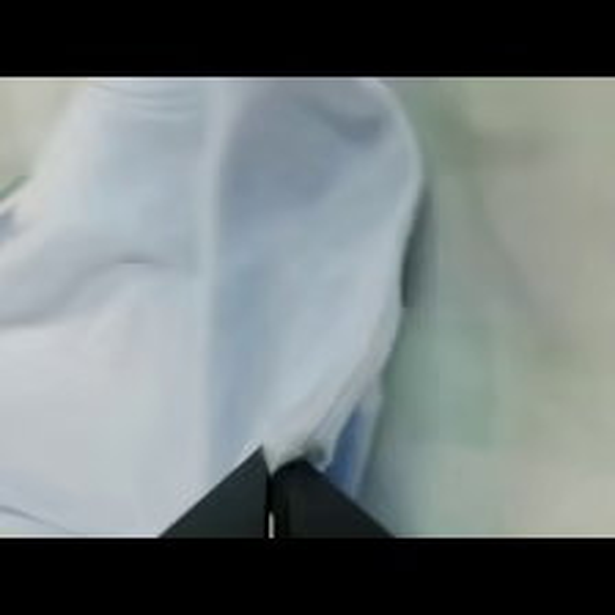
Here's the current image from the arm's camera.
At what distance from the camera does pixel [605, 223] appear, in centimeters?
about 14.8 centimeters
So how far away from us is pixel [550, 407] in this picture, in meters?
about 0.170 meters
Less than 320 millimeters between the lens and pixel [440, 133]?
yep
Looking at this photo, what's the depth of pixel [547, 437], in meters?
about 0.173 meters
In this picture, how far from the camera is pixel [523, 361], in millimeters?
about 171 millimeters
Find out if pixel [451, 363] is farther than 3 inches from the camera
yep
